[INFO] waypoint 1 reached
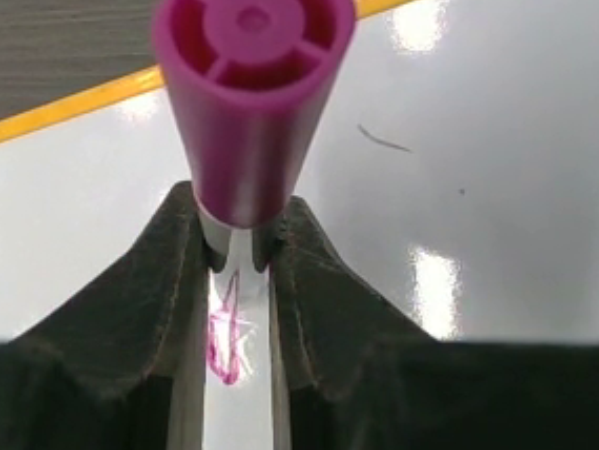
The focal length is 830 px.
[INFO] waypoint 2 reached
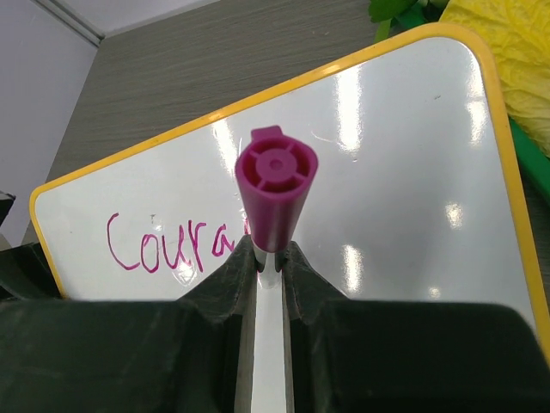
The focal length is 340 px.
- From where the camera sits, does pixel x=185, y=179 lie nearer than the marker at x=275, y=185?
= no
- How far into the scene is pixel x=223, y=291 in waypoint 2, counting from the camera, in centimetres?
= 8.6
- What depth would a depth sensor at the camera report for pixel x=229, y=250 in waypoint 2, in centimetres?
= 21.1
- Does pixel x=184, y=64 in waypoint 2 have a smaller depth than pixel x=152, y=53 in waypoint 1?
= no
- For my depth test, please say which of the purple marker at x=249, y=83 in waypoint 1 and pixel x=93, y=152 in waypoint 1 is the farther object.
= pixel x=93, y=152 in waypoint 1
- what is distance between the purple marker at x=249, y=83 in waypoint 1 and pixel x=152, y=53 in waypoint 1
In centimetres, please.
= 38.6
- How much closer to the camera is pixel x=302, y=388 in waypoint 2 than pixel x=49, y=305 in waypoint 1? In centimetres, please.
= 16.5
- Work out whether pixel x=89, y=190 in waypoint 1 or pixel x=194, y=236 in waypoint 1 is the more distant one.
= pixel x=89, y=190 in waypoint 1
